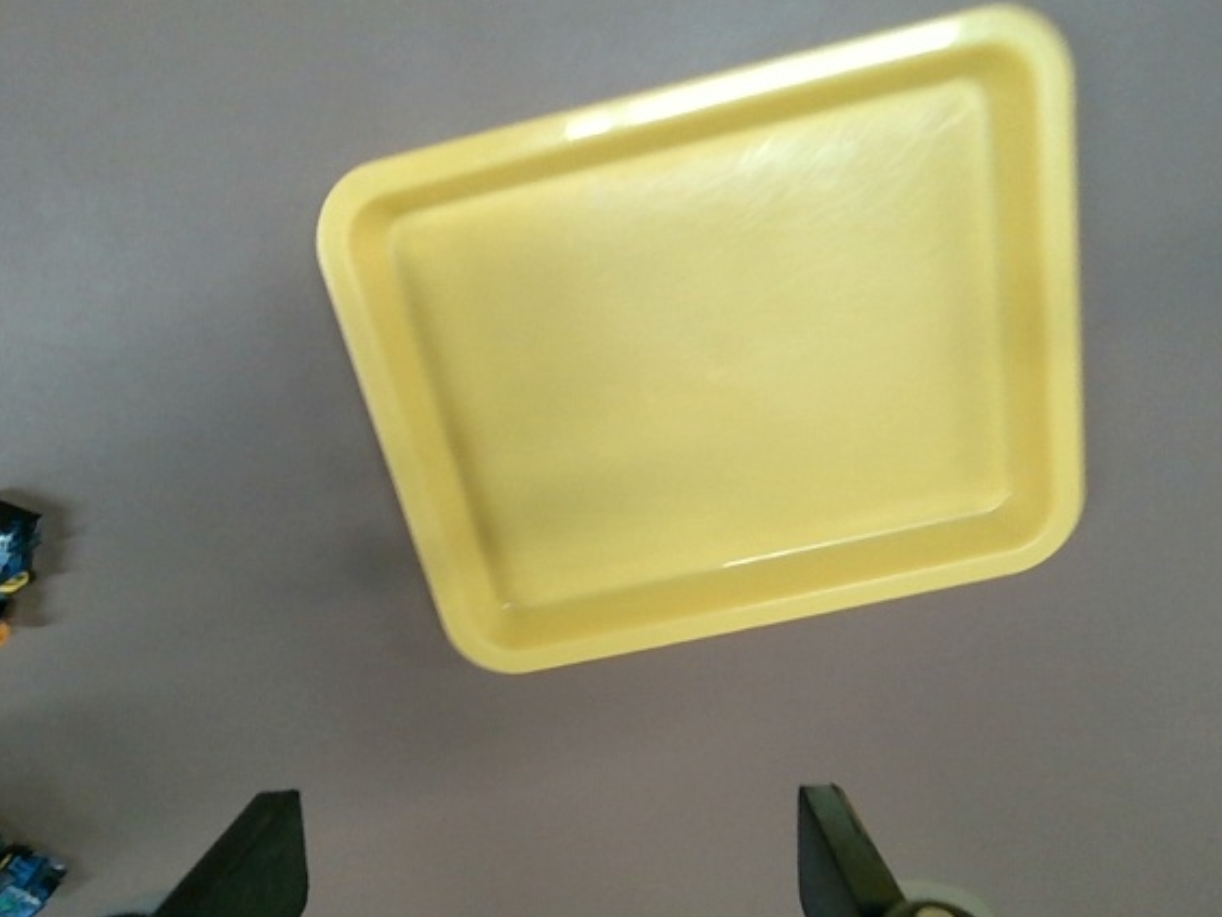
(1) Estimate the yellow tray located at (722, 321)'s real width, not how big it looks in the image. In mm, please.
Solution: 334 mm
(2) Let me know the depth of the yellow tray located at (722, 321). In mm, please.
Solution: 411 mm
